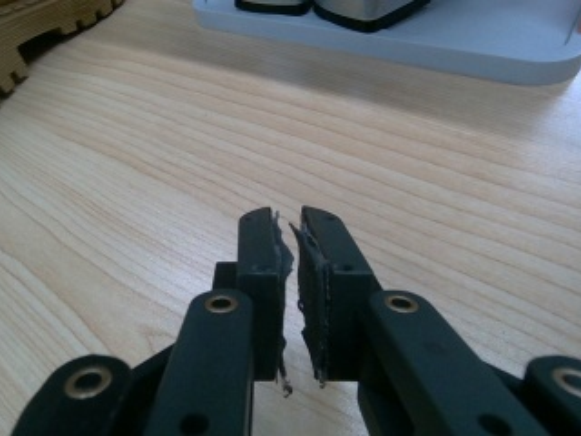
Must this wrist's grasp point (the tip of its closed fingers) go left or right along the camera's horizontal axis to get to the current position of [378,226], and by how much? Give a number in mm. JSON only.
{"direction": "right", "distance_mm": 35}

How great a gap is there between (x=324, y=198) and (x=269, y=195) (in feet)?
0.076

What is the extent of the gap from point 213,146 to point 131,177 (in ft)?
0.140

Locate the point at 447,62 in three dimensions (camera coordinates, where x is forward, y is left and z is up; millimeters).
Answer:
(208, -79, 79)

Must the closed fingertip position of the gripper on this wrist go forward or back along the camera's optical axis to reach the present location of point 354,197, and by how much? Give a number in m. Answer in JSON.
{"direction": "forward", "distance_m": 0.052}

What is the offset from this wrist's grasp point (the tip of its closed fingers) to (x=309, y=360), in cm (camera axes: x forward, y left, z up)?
(0.2, -0.7, -3.5)

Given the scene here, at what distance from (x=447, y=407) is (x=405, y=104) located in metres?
0.172

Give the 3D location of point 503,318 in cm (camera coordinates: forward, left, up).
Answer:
(12.9, -6.6, -3.1)

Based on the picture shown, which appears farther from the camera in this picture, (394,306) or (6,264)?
(6,264)

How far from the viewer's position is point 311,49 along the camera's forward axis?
240 mm

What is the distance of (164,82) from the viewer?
23.6 cm

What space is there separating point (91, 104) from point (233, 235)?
0.144 metres

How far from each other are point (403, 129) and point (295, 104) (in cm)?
5.7

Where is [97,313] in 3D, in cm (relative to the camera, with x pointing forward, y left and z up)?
(14.1, 7.2, -3.6)

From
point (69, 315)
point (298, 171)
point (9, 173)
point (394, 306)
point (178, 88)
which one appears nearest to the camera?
point (394, 306)

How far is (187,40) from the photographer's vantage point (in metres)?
0.267

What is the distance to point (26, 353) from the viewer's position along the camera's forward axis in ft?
0.437

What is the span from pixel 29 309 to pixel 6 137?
0.132 metres

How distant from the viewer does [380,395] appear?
0.069 metres

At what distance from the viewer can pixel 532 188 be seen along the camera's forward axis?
159 mm

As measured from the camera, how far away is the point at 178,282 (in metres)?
0.147

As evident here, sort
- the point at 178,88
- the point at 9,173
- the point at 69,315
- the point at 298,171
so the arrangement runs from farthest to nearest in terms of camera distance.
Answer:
the point at 178,88, the point at 9,173, the point at 298,171, the point at 69,315

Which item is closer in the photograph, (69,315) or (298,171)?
(69,315)

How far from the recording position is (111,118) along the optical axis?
0.219 metres

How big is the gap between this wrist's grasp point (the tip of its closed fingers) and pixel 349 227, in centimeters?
4.9

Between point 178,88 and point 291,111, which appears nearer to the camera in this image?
point 291,111

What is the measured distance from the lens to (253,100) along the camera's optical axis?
0.214 m
